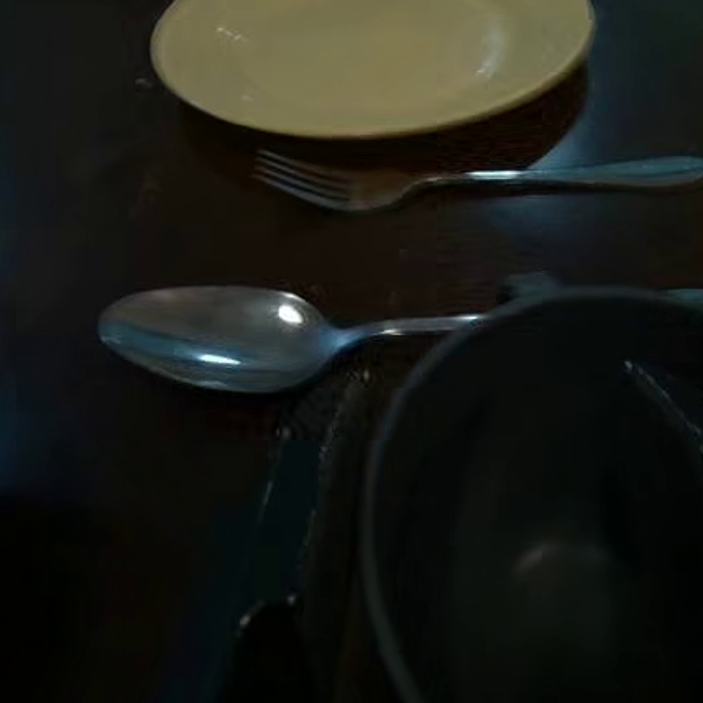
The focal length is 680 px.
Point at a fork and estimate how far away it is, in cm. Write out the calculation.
Position in the image: (329, 186)
Edges: (261, 180), (685, 186)
Span in pixels = sqrt((685 - 261)^2 + (186 - 180)^2) = 424 px
Physical span ≈ 16.1 cm
Depth = focal length * physical span / span in pixels = 680 * 16.1 / 424 = 25.8 cm
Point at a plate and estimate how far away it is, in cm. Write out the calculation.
Position in the image: (335, 17)
Edges: (153, 34), (592, 34)
Span in pixels = 592 - 153 = 439 px
Physical span ≈ 19.4 cm
Depth = focal length * physical span / span in pixels = 680 * 19.4 / 439 = 30.1 cm
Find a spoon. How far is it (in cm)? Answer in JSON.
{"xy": [171, 324], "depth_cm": 19.5}
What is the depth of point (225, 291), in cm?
20.5
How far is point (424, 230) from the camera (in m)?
0.242
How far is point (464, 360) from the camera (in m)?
0.119
